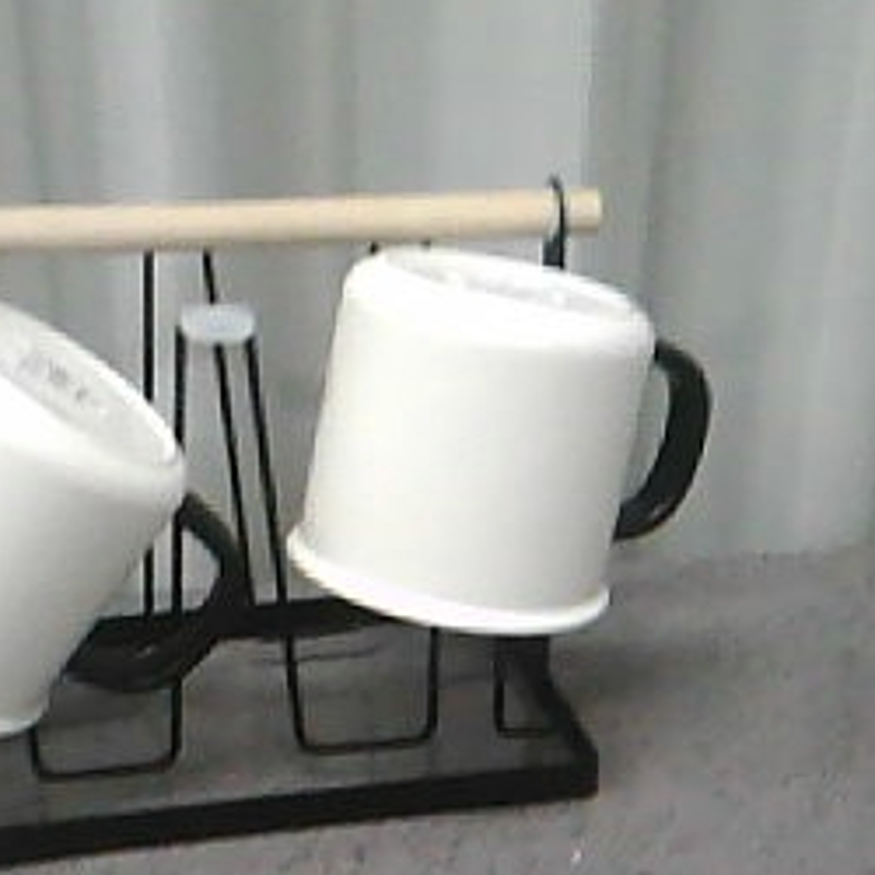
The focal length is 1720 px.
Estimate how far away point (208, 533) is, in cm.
48.3
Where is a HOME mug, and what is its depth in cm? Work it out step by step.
Position in the image: (488, 376)
Opposite edges: (466, 632), (544, 266)
Size in pixels = √((544 - 466)² + (632 - 266)²) = 374 px
Actual size ≈ 10.1 cm
Depth = focal length × actual size / size in pixels = 1720 × 10.1 / 374 = 46.4 cm
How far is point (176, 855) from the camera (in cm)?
51.7
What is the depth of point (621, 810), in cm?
54.7
